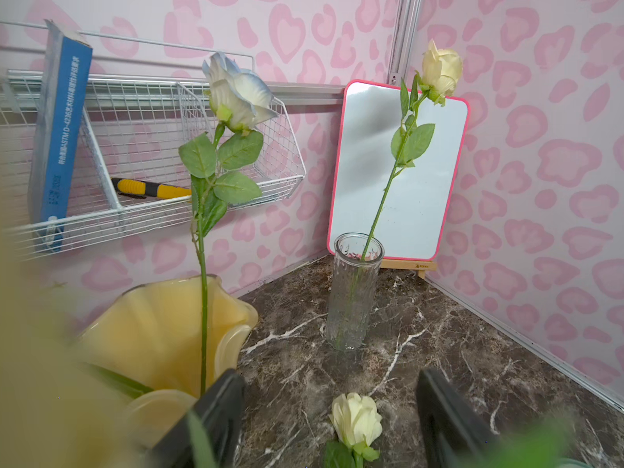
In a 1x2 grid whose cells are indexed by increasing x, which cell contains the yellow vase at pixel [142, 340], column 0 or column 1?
column 0
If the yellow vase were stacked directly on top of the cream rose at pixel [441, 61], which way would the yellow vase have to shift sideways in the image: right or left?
right
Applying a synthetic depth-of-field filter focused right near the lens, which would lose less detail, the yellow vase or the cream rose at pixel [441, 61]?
the yellow vase
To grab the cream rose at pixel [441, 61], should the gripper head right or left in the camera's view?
right
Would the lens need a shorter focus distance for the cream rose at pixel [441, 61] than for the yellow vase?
no
